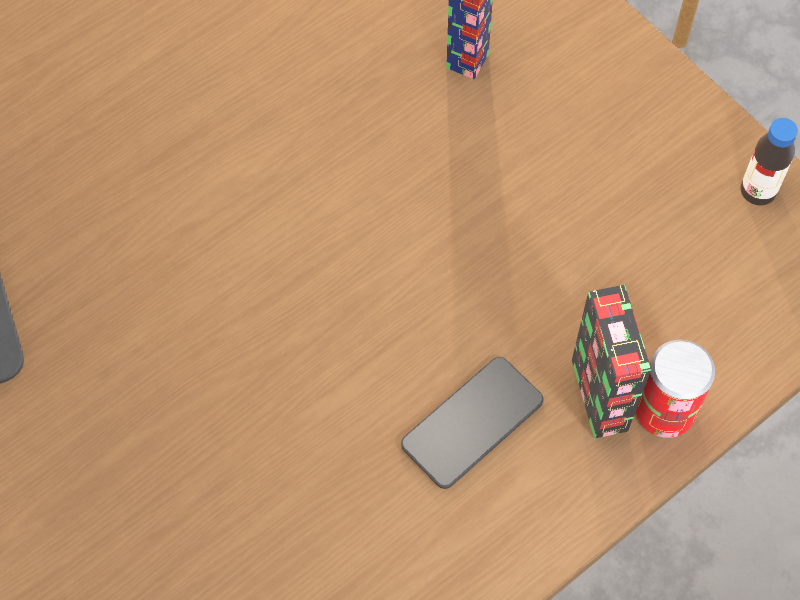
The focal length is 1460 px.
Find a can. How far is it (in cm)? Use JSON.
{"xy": [675, 388], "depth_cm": 148.3}
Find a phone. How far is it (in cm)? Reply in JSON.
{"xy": [471, 422], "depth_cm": 159.1}
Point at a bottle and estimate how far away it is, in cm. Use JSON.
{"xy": [770, 162], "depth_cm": 162.9}
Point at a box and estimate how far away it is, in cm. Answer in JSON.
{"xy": [610, 361], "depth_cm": 143.8}
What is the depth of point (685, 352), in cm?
150.0
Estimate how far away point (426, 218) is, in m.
1.710
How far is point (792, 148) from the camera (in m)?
1.621
